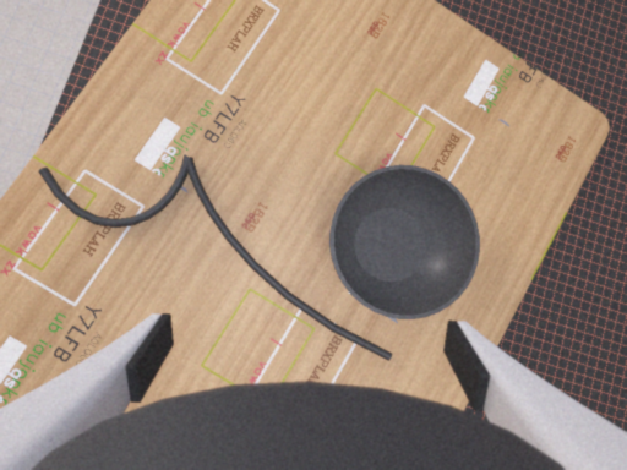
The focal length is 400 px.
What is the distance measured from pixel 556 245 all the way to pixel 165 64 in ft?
1.14

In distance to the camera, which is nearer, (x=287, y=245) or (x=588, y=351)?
(x=287, y=245)

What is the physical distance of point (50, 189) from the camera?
286mm

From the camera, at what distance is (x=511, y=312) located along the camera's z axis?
323mm

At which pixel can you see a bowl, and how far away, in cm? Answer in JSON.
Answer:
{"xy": [404, 241], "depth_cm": 31.4}

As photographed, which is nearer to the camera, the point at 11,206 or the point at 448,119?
the point at 11,206

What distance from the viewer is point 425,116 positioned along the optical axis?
12.97 inches

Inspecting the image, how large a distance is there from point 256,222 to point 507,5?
0.943 ft

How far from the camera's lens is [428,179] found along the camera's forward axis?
290 mm

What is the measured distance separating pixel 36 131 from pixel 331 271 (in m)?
1.10

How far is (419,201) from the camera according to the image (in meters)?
0.31

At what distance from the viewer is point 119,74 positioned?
0.999ft

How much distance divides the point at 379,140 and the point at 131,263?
212 mm

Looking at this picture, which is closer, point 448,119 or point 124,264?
point 124,264

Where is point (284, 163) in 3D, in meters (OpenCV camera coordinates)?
(-0.022, -0.056, 0.313)

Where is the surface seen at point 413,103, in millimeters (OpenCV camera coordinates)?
(82, -108, 329)

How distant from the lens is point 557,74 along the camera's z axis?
0.35 metres

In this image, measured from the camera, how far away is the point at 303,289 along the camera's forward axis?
306 mm
